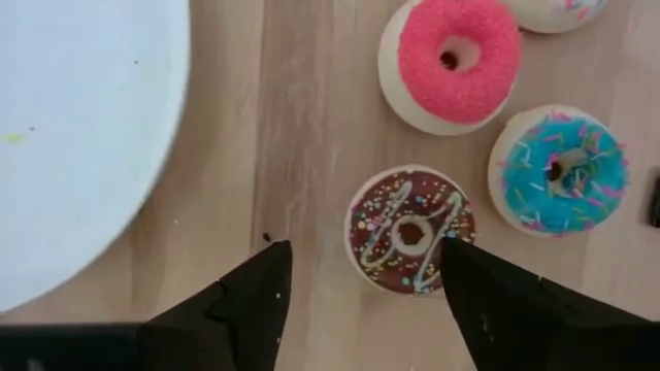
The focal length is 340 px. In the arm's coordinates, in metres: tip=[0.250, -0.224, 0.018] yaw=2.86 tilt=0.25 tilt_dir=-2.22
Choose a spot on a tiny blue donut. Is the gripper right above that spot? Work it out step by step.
Tiny blue donut: pixel (558, 168)
Going straight down, the gripper lands at: (355, 234)
Offset right in the image ~ 0.078 m
Offset up in the image ~ 0.024 m
Image right, in the arm's axes = (cos(yaw), sin(yaw)) = (cos(2.86), sin(2.86)) = (-0.961, 0.278)
Image up, in the arm's axes = (-sin(yaw), cos(yaw)) = (-0.278, -0.961)
Move = offset right * image right + offset up * image up = 0.078 * (-0.961, 0.278) + 0.024 * (-0.278, -0.961) = (-0.082, -0.001) m
New position = tip + move = (0.250, -0.224) + (-0.082, -0.001) = (0.168, -0.225) m
Length of the move = sqrt((-0.082)**2 + (-0.001)**2) = 0.082 m
Lined up (within 0.02 m)? 0.082 >= 0.02, so no
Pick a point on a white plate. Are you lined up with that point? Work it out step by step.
White plate: pixel (95, 53)
Going straight down, the gripper lands at: (355, 234)
Offset right in the image ~ -0.092 m
Offset up in the image ~ 0.067 m
Image right, in the arm's axes = (cos(yaw), sin(yaw)) = (cos(2.86), sin(2.86)) = (-0.961, 0.278)
Image up, in the arm's axes = (-sin(yaw), cos(yaw)) = (-0.278, -0.961)
Move = offset right * image right + offset up * image up = -0.092 * (-0.961, 0.278) + 0.067 * (-0.278, -0.961) = (0.070, -0.090) m
New position = tip + move = (0.250, -0.224) + (0.070, -0.090) = (0.320, -0.314) m
Length of the move = sqrt(0.070**2 + (-0.090)**2) = 0.114 m
Lined up (within 0.02 m)? 0.114 >= 0.02, so no
